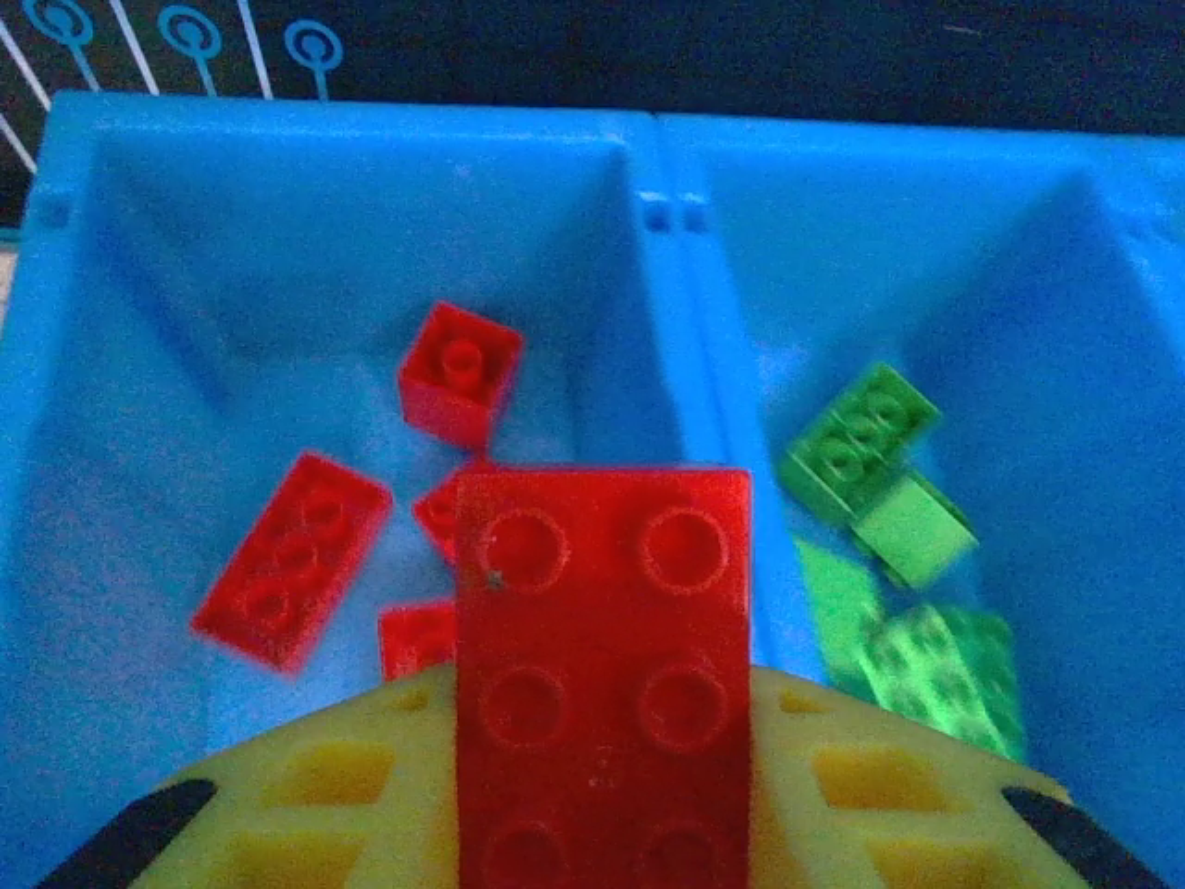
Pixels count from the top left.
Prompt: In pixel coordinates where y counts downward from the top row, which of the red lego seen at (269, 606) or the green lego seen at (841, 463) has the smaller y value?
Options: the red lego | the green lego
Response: the green lego

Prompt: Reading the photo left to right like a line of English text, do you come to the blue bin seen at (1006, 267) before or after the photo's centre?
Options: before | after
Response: after

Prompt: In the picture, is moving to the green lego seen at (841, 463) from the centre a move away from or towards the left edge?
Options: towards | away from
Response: away from

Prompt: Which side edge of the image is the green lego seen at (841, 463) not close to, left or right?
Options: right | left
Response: left

